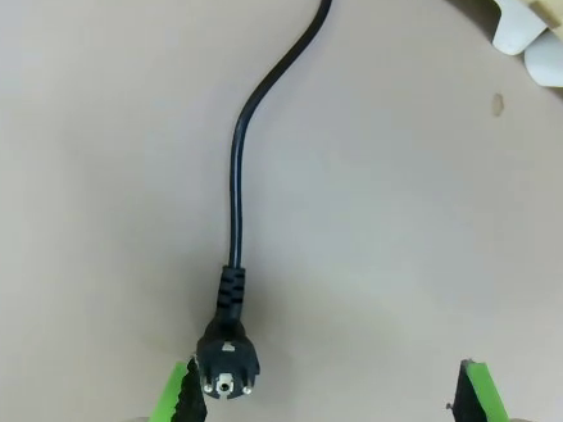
The camera sees point column 439, row 313 at a depth of 27.9 centimeters.
Measured from the camera, point column 400, row 190 is 27.6 centimeters away.
The distance from the camera to point column 286, row 275 is 26.8 centimeters.
Along the camera's viewing axis, point column 27, row 32 is 24.9 centimeters out.
Measured point to point, point column 28, row 276 and point column 400, row 190 are 23.1 centimeters apart.
